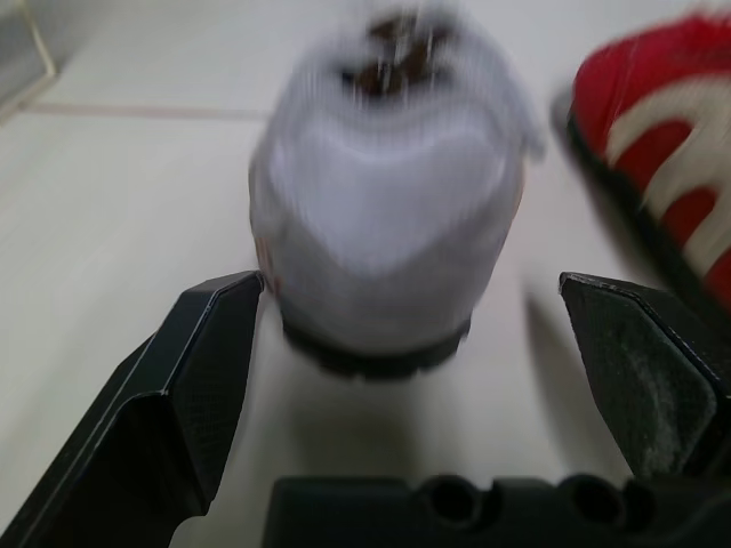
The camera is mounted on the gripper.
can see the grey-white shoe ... yes
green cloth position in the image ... not in frame
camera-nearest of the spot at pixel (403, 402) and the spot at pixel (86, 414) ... the spot at pixel (86, 414)
